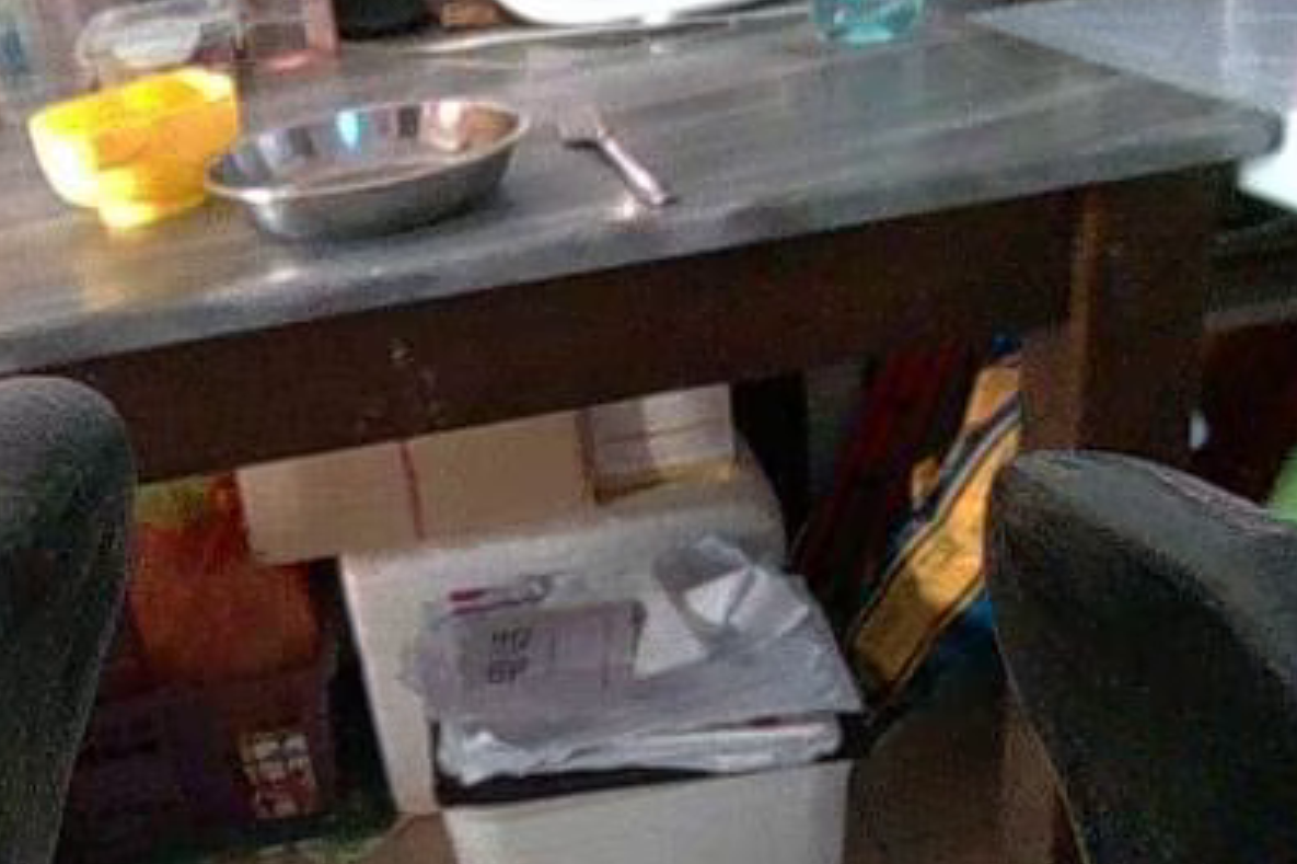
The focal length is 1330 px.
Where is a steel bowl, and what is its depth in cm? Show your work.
Position in the image: (395, 146)
Opposite edges: (211, 187), (511, 154)
Size in the image = sqrt((511 - 211)**2 + (187 - 154)**2) = 302 px
Real size ~ 14.7 cm
Depth = focal length * real size / size in the image = 1330 * 14.7 / 302 = 64.7 cm
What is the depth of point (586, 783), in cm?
98.9
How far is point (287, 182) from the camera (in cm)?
68.8
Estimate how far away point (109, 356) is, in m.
0.575
